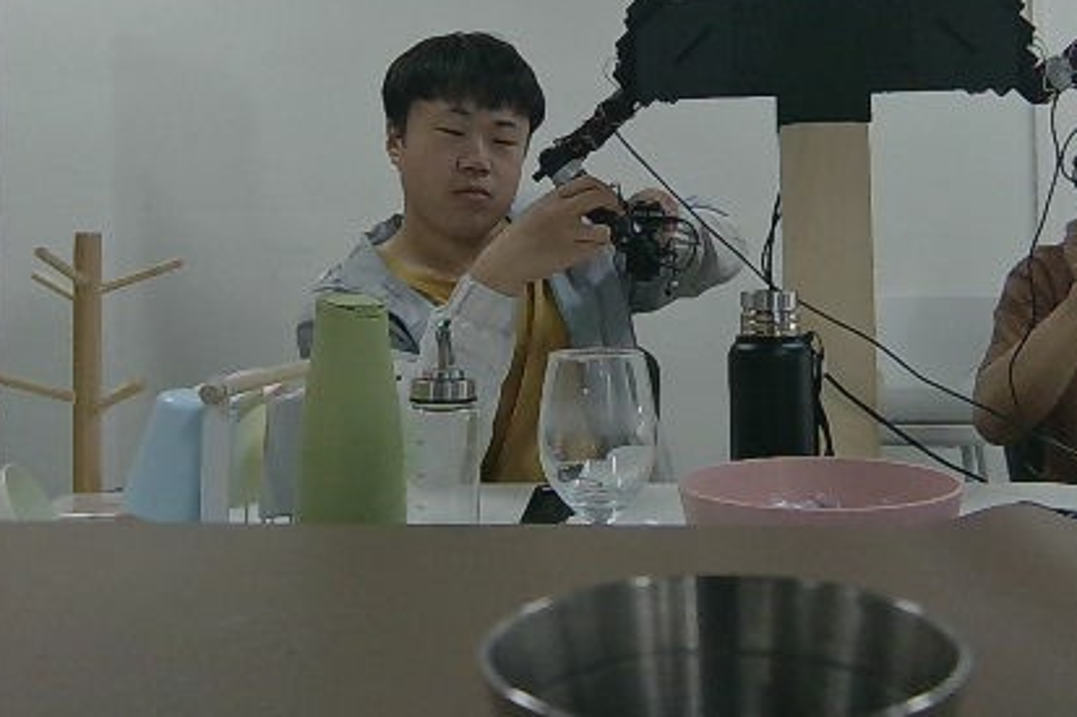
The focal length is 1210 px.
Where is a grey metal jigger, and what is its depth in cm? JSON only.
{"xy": [694, 697], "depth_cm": 21.4}
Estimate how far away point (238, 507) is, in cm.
85.6
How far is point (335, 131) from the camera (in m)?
2.672
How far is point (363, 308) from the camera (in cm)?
77.7
